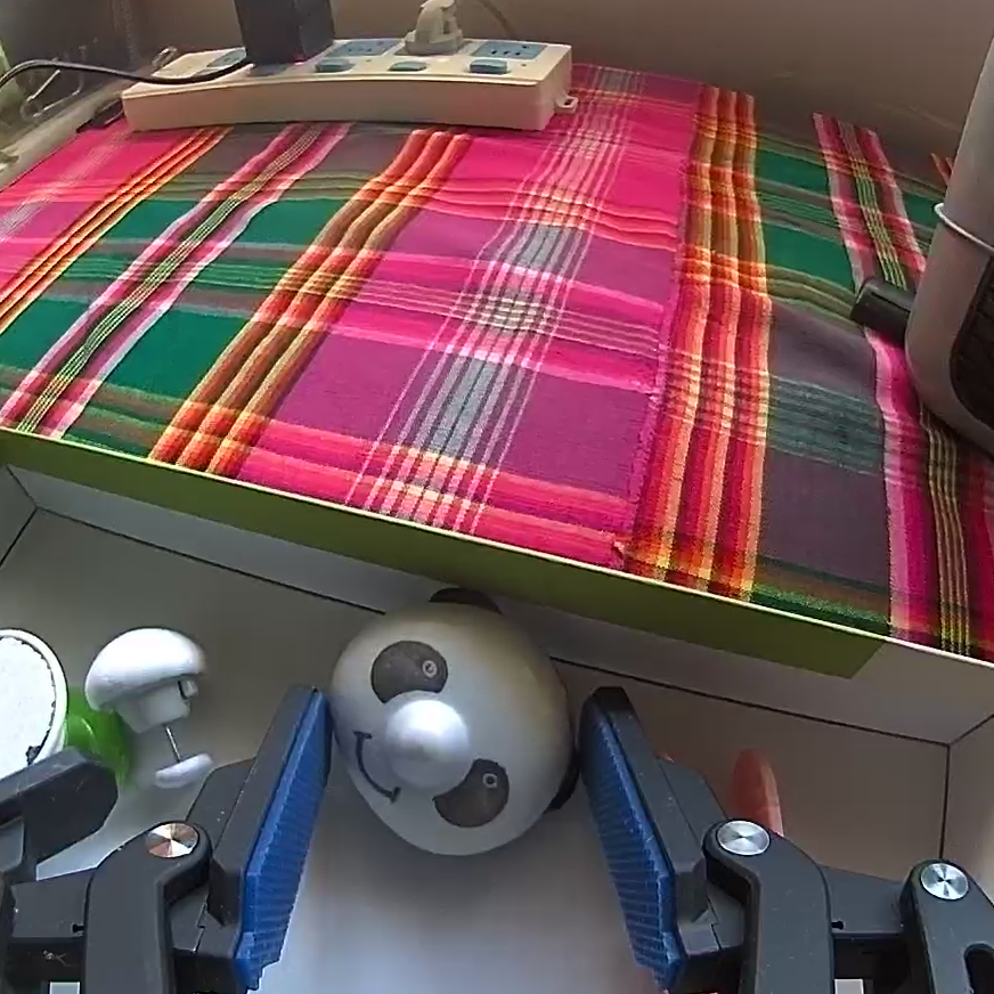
[request] How wide is the white panda-faced egg toy, so I know how far to open the claw?
A. 0.039 m
B. 0.122 m
C. 0.057 m
D. 0.083 m
[reply] A
[request] If I drew a straight line from the power strip seen at x=507, y=86 to the white panda-faced egg toy seen at x=450, y=713, how long would it be?
A. 0.137 m
B. 0.067 m
C. 0.033 m
D. 0.282 m
[reply] D
[request] Range to the power strip?
A. 0.405 m
B. 0.905 m
C. 0.605 m
D. 0.271 m
[reply] D
